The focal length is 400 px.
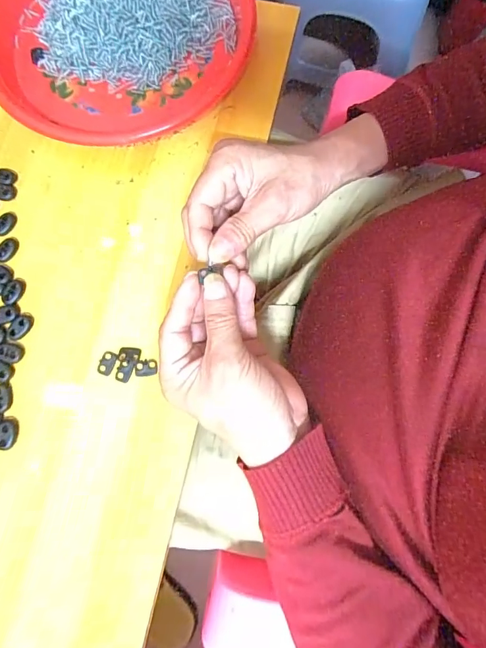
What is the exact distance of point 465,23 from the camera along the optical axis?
0.681 m

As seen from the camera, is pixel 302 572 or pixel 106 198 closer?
pixel 302 572

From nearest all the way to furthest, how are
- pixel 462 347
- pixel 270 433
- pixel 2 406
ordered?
1. pixel 462 347
2. pixel 270 433
3. pixel 2 406

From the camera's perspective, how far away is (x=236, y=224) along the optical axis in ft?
0.911

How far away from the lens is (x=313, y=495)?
0.267 m

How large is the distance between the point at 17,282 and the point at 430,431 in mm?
334

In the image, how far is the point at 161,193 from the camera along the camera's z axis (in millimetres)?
350

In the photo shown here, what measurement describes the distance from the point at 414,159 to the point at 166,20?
26.6 cm

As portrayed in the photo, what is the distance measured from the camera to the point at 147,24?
13.23 inches

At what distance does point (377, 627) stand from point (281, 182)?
11.04 inches

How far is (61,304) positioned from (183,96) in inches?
8.63

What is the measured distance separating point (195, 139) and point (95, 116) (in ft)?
0.317

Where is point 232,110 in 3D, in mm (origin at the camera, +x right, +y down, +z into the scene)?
(-9, -204, 353)

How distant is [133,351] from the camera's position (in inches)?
13.49

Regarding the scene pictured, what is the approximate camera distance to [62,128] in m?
0.339

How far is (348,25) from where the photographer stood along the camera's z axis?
65.5 cm

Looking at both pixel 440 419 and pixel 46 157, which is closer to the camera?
pixel 440 419

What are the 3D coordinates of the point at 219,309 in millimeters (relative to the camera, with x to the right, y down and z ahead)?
(-15, -12, 274)

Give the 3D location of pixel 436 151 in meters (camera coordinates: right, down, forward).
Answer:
(0.182, -0.163, 0.344)

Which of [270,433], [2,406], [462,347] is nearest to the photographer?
[462,347]

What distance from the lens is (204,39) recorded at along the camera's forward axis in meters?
0.351

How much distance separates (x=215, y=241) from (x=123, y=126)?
6.71 inches
